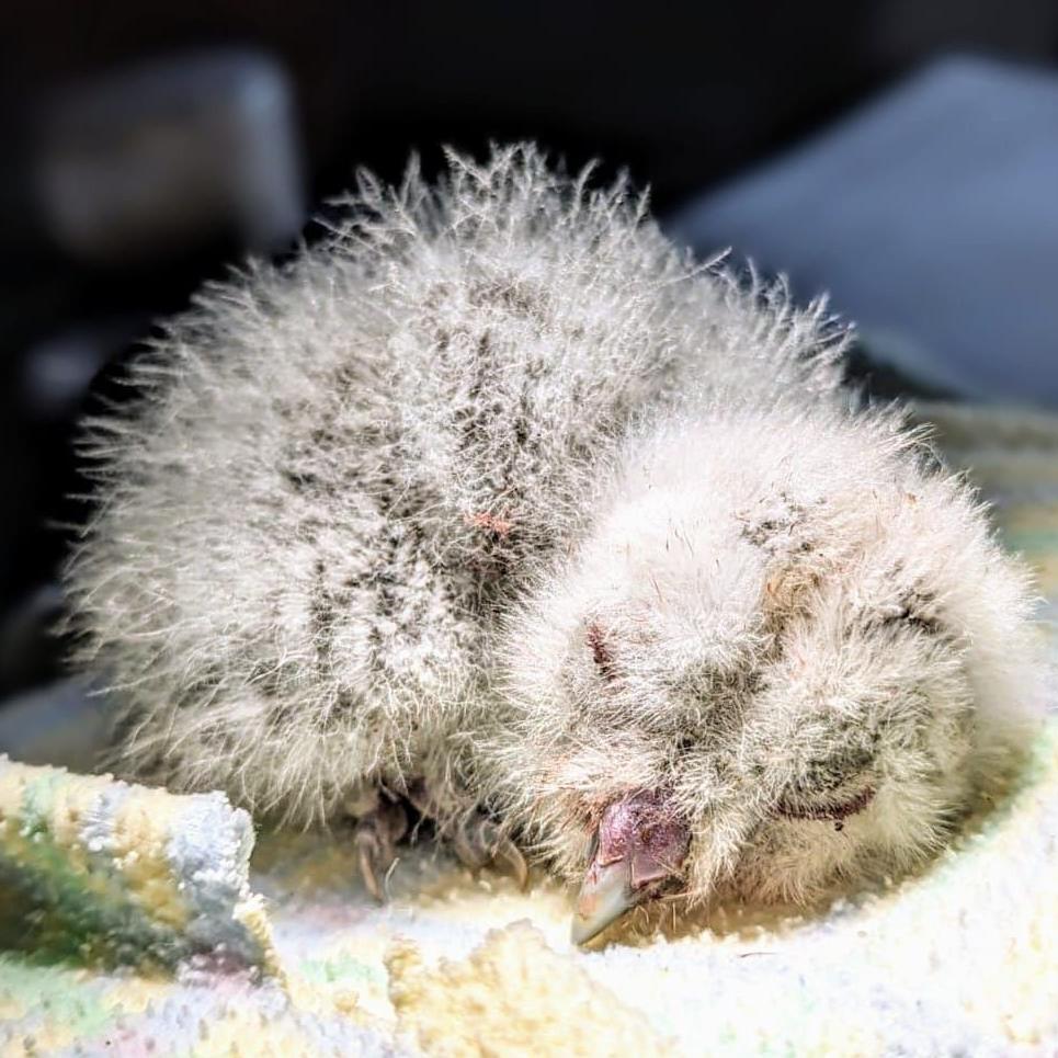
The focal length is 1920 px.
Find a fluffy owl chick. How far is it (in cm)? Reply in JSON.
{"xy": [547, 561], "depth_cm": 21.2}
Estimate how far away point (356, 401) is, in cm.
22.1
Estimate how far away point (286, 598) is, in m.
0.22
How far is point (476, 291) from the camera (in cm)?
22.3
